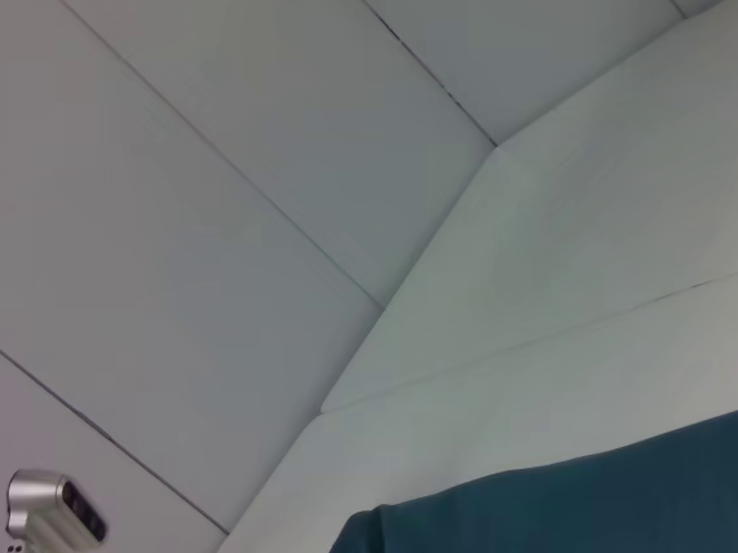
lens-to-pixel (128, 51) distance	106.0cm
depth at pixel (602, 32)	109.3cm
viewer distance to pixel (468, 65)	125.6cm
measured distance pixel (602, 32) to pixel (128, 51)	64.4cm
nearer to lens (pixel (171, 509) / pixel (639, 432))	Pixel (639, 432)
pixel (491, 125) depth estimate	131.7cm
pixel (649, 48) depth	105.2cm
